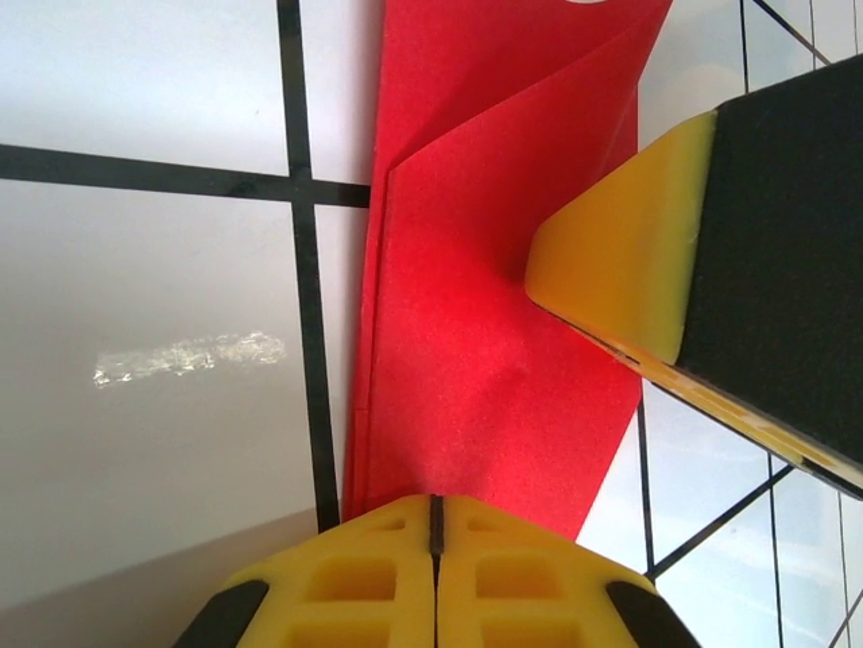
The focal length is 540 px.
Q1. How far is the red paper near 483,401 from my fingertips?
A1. The red paper near 483,401 is 2.5 cm away.

